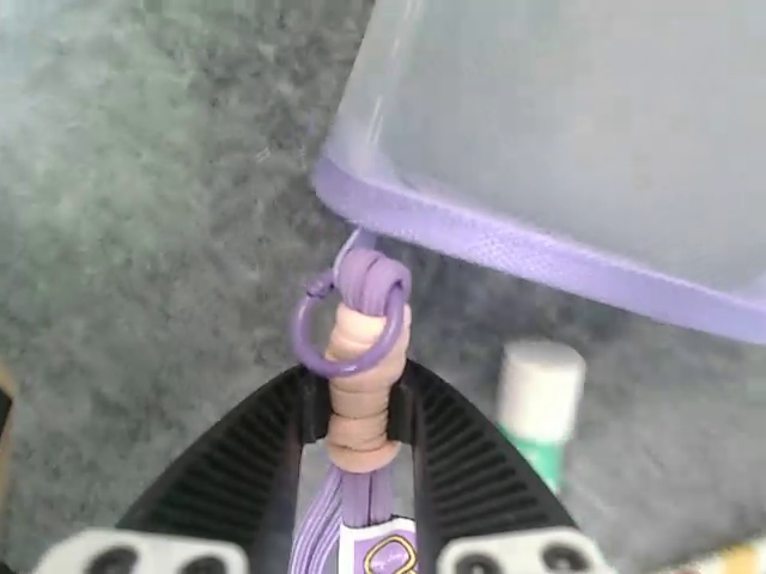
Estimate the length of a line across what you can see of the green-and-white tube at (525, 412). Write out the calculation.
Actual size ≈ 2.0 cm
Edge pixels: (497, 407), (576, 421)
Apparent size = √((576 - 497)² + (421 - 407)²) = 80 px
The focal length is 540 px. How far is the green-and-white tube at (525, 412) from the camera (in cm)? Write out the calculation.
Depth = focal length × actual size / apparent size = 540 × 2.0 / 80 = 13.5 cm
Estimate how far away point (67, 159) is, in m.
0.129
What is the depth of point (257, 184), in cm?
13.2
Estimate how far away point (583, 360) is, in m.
0.151
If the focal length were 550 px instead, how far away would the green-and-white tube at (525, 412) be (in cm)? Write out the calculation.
Depth = focal length × actual size / apparent size = 550 × 2.0 / 80 = 13.8 cm
